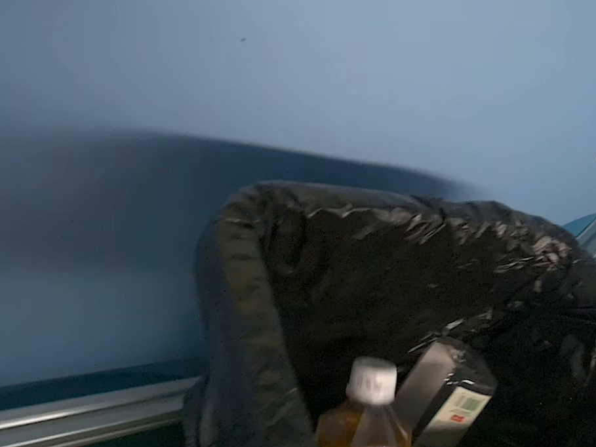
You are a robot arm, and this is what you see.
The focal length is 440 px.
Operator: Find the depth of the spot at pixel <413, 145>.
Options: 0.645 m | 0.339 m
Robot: 0.339 m
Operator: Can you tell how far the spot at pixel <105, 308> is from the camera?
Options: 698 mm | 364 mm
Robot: 364 mm
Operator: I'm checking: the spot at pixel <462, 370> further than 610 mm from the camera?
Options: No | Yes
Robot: No
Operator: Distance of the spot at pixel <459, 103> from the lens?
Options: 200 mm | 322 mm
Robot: 322 mm
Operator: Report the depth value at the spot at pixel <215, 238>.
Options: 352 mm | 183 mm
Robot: 183 mm
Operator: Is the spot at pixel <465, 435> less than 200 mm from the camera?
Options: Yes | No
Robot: No
